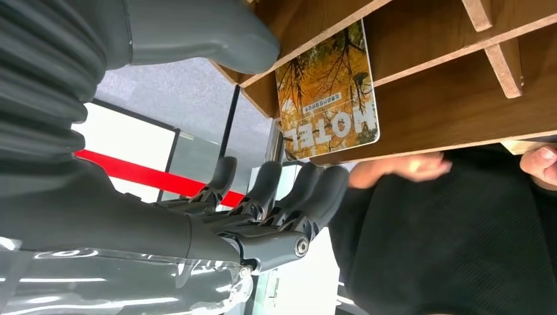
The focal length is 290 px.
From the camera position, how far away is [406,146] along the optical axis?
0.099 meters

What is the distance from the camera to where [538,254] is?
1.226 ft

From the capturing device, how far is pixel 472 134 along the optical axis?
85mm

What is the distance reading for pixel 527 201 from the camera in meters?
0.390

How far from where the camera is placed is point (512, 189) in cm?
39.6

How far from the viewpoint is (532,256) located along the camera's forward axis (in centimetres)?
37.5

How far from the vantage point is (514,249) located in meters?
0.382

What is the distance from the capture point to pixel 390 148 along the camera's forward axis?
0.340 feet
